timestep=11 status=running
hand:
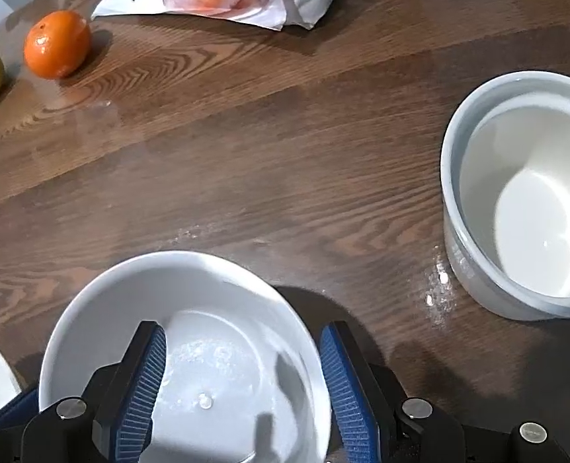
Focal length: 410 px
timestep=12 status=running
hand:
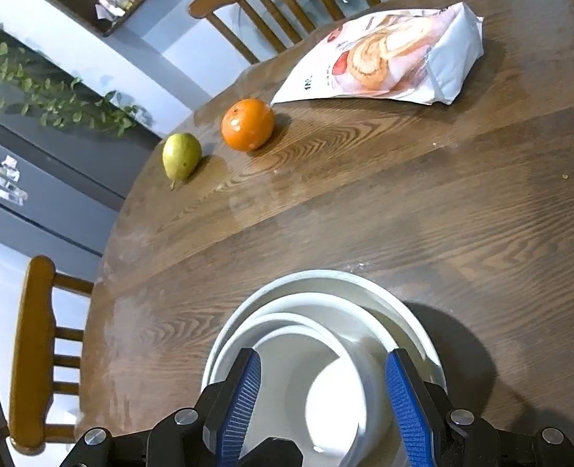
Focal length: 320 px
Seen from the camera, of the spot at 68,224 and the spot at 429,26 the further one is the spot at 68,224.
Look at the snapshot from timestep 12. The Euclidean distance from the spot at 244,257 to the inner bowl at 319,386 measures 15.0 centimeters.
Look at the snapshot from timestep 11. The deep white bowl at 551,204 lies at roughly 14.8 centimeters from the camera.
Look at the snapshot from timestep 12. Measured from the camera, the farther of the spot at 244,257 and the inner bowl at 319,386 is the spot at 244,257.
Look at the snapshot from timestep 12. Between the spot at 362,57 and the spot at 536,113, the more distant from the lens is the spot at 362,57.
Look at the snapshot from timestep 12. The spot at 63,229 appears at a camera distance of 115.6 centimeters.
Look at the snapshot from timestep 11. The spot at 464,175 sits 12.2 centimeters from the camera.
